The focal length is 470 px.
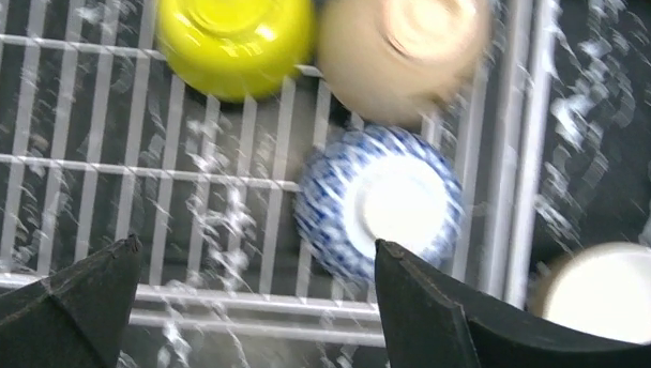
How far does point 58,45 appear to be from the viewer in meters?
0.353

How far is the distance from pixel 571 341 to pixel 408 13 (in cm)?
24.5

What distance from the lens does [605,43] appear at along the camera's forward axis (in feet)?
1.372

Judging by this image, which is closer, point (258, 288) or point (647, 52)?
point (258, 288)

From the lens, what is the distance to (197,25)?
27.8 centimetres

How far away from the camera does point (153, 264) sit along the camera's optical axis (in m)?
0.359

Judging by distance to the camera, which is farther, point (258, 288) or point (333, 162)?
point (258, 288)

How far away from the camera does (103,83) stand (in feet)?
1.175

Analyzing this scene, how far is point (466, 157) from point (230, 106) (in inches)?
7.81

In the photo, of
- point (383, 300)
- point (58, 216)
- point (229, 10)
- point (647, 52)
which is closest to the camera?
point (383, 300)

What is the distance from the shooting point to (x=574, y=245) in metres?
0.409

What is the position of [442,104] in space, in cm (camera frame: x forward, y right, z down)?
(32.1, 7.7, -5.3)

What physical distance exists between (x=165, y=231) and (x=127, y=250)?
23.8cm

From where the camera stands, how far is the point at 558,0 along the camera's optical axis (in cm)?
41.4

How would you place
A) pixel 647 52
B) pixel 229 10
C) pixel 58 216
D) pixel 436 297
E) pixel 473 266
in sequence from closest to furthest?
pixel 436 297
pixel 229 10
pixel 58 216
pixel 473 266
pixel 647 52

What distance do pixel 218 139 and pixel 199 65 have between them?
0.087 metres

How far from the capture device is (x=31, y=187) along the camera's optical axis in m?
0.348

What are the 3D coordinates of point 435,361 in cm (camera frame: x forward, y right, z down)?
(9.7, 2.2, 3.6)

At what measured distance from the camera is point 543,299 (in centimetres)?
35.5

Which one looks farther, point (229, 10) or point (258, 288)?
point (258, 288)

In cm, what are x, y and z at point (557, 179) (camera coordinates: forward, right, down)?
(40.9, 19.3, -0.4)

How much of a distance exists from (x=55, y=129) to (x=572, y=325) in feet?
1.380

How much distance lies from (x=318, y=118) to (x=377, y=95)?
8.7cm
